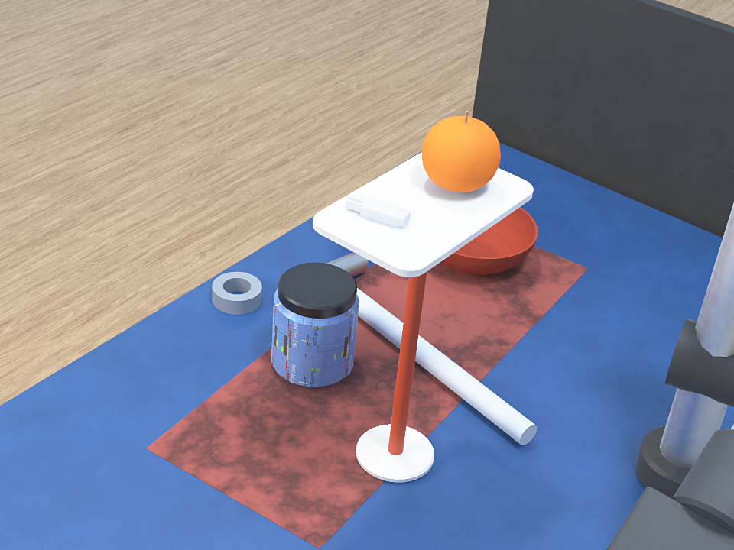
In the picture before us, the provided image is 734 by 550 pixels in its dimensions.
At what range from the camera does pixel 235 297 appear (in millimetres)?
1363

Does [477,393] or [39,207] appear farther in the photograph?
[39,207]

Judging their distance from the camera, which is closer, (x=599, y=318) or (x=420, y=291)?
(x=420, y=291)

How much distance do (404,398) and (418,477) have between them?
0.09 metres

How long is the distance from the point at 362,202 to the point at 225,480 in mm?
326

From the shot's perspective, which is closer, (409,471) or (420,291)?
(420,291)

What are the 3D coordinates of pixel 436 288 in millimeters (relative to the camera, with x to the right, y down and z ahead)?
(82, 16, 1439)

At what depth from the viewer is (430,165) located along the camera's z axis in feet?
3.36

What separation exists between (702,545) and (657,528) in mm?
29

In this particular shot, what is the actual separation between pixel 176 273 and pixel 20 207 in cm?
48.2

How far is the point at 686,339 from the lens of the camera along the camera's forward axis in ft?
3.63

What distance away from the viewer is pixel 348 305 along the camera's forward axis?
1.23m

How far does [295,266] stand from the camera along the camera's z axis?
1268 millimetres

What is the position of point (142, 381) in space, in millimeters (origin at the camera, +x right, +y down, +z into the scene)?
(-233, 111, 1265)

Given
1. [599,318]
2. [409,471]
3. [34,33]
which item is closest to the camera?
[409,471]

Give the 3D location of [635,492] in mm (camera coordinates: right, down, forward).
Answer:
(263, 213, 1190)

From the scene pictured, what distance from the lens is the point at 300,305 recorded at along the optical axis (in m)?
1.22

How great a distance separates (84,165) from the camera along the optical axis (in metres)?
3.24

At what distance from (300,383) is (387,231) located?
327mm

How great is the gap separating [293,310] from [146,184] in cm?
204.2

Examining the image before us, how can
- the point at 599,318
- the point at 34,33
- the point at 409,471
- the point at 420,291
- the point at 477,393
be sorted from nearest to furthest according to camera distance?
the point at 420,291
the point at 409,471
the point at 477,393
the point at 599,318
the point at 34,33

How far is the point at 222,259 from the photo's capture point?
2936 millimetres

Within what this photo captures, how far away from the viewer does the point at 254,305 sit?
1.37 m
